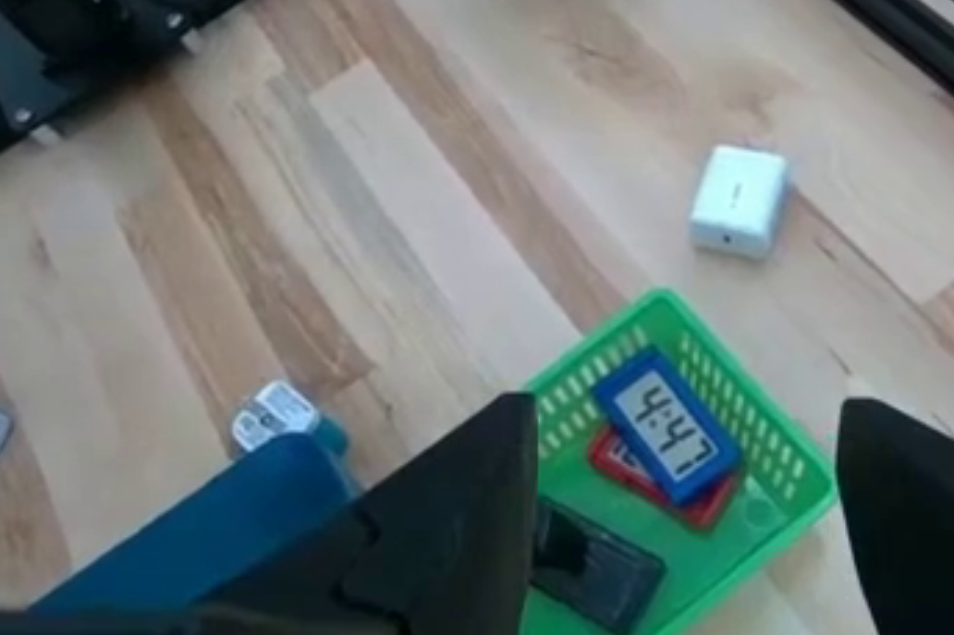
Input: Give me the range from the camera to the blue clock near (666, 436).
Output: 0.377 meters.
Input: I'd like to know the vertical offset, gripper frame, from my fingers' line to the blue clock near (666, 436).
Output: 0.137 meters down.
